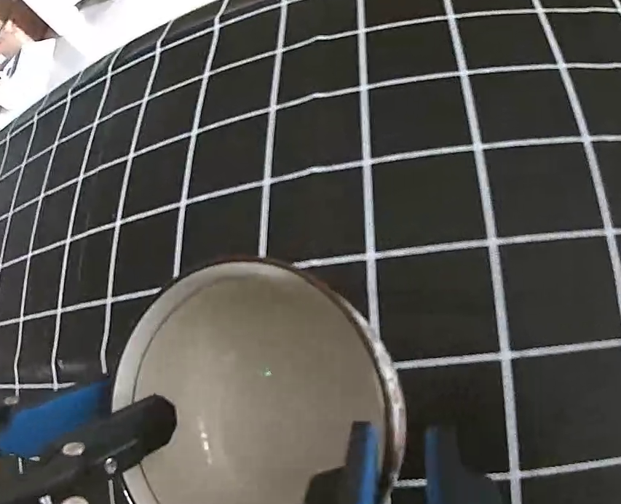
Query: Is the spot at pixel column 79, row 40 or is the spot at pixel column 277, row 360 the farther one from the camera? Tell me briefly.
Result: It's the spot at pixel column 79, row 40.
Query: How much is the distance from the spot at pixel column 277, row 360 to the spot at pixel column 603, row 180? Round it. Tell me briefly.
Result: Roughly 0.16 m.
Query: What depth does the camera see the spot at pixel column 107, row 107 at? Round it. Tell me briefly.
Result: I'd say 0.32 m.
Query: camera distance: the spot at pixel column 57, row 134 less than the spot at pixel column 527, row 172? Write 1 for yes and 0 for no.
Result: 0
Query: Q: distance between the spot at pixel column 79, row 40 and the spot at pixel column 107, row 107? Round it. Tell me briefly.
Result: 0.17 m
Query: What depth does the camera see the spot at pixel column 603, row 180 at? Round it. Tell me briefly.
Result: The camera is 0.17 m from the spot at pixel column 603, row 180.
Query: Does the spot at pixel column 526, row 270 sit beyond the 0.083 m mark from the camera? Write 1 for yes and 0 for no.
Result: 1
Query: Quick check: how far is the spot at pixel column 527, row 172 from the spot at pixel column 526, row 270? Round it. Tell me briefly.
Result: Roughly 0.05 m in a straight line.
